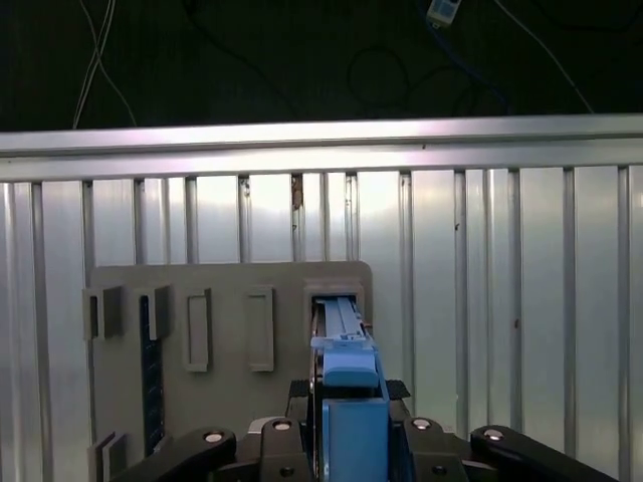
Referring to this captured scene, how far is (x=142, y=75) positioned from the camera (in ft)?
3.737

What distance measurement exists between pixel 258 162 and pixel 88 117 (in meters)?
1.095

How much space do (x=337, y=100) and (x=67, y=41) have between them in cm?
80.0

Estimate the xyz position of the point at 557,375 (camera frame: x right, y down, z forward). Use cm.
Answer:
(17.7, 9.6, 29.3)

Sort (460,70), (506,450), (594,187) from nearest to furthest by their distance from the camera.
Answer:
(506,450) < (594,187) < (460,70)

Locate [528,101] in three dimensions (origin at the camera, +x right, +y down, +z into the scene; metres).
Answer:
(0.588, -0.402, 1.107)

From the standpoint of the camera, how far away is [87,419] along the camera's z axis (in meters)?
0.304

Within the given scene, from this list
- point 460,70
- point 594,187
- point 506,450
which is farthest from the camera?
point 460,70

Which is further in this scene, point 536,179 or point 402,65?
point 402,65

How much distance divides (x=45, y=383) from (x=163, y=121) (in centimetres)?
98.6

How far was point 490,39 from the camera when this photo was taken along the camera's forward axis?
110.1cm

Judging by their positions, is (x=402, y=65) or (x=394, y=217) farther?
(x=402, y=65)

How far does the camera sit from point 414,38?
3.630ft

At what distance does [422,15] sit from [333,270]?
1083 mm

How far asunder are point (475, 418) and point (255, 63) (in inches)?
42.99

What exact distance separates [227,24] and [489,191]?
1.088m

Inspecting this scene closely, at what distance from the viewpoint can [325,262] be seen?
0.291 metres

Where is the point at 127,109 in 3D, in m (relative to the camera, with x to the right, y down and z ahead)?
(-0.555, -0.392, 1.143)

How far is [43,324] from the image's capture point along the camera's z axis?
304 mm

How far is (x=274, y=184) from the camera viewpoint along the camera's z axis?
297mm

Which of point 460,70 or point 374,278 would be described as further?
point 460,70

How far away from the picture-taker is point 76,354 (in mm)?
303

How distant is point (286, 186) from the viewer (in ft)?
0.975
